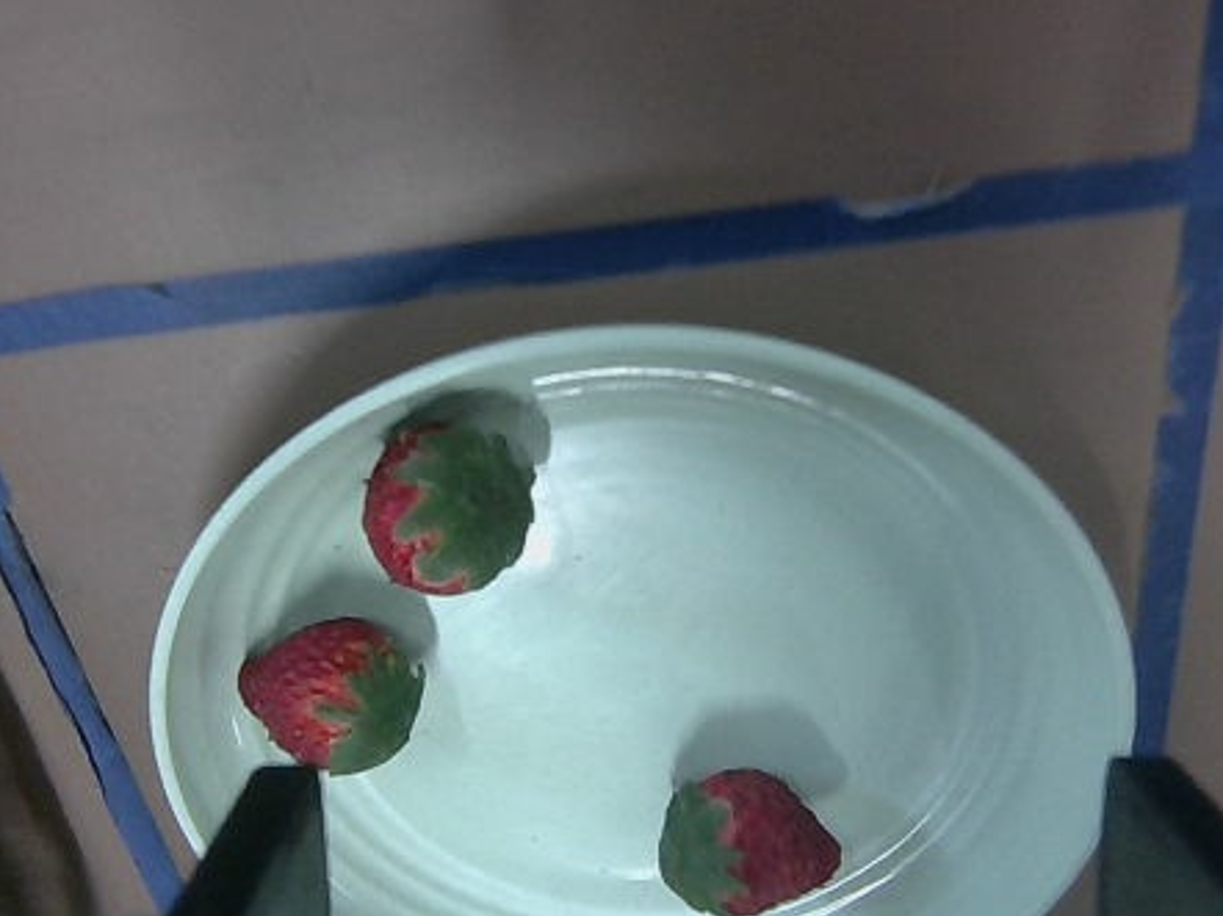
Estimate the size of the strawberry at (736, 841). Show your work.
Physical size ≈ 3.6 cm
Edges: (661, 873), (810, 812)
Size in the image = √((810 − 661)² + (873 − 812)²) = 161 px
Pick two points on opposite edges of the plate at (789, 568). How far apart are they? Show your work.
Physical size ≈ 19.1 cm
Edges: (150, 695), (1133, 695)
Size in the image = 1133 − 150 = 983 px
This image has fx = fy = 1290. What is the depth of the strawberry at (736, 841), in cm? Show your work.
Distance = focal length × physical size ÷ size in the image = 1290 × 3.6 ÷ 161 = 28.8 cm
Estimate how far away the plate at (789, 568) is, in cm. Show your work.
Distance = focal length × physical size ÷ size in the image = 1290 × 19.1 ÷ 983 = 25.1 cm
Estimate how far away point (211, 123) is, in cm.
21.8
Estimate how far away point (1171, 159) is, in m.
0.218
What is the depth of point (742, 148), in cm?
21.8
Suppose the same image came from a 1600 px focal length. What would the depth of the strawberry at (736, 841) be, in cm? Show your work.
Distance = focal length × physical size ÷ size in the image = 1600 × 3.6 ÷ 161 = 35.8 cm
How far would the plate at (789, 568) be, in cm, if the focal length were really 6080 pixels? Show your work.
Distance = focal length × physical size ÷ size in the image = 6080 × 19.1 ÷ 983 = 118.1 cm
